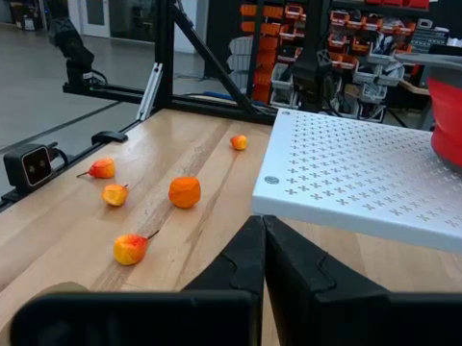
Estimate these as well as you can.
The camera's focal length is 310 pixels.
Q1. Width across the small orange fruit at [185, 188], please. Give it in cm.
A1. 4.0cm

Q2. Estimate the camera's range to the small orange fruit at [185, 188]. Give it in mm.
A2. 394mm

